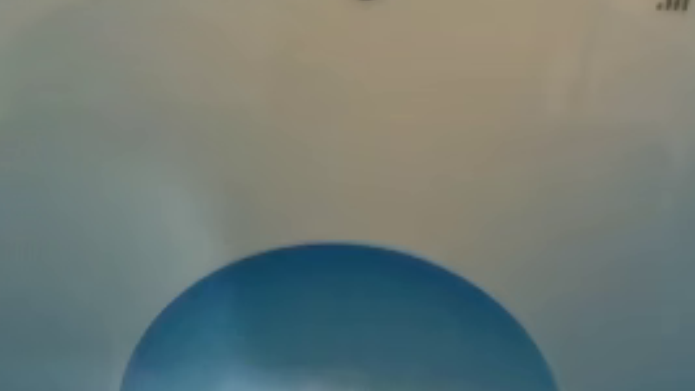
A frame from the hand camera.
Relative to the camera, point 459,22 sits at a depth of 6.8 cm.
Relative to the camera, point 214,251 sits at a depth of 7.5 cm.
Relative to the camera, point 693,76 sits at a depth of 6.8 cm.
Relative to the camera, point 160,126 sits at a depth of 7.2 cm.
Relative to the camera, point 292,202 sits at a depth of 7.3 cm.
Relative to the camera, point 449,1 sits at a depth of 6.7 cm.
